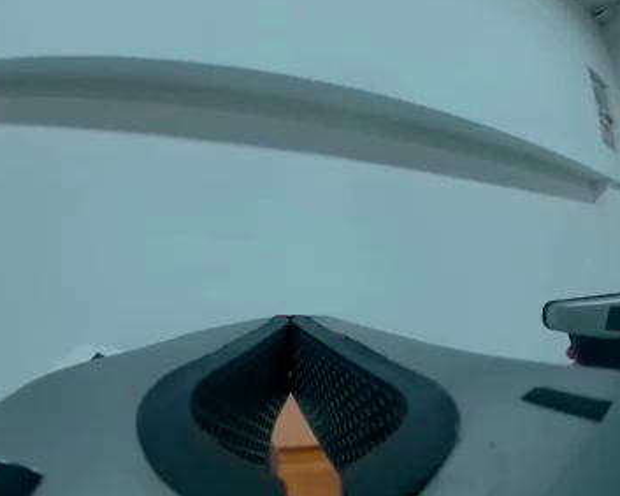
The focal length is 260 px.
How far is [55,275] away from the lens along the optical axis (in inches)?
23.87

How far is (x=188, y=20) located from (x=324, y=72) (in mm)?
397

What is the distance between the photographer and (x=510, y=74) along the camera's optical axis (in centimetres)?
80.3

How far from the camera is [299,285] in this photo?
0.819 meters

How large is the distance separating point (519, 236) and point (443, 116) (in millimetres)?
756

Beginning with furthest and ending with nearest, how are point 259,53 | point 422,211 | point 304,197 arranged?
point 422,211 > point 304,197 > point 259,53

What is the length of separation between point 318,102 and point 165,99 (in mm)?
475

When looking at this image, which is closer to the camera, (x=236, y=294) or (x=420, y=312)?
(x=236, y=294)

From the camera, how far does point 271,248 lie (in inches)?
30.75

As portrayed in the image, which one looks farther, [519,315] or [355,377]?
[519,315]

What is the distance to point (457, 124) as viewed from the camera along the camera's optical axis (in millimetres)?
796

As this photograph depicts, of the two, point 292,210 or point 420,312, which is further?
point 420,312

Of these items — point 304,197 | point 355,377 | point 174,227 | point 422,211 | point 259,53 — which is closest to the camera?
point 355,377

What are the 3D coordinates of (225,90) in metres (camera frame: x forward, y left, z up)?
(0.664, 0.250, 0.460)

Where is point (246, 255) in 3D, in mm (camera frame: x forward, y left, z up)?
(763, 183, -26)

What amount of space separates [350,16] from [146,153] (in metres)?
0.742

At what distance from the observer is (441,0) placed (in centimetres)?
67.8

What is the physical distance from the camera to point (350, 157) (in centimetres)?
81.8

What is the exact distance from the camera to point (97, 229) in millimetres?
630

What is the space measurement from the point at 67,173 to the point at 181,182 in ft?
1.199

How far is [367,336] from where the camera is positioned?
0.102 meters

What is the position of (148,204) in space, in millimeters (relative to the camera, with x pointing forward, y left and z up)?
(665, 458, 107)

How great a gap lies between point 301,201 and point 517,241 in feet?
3.478
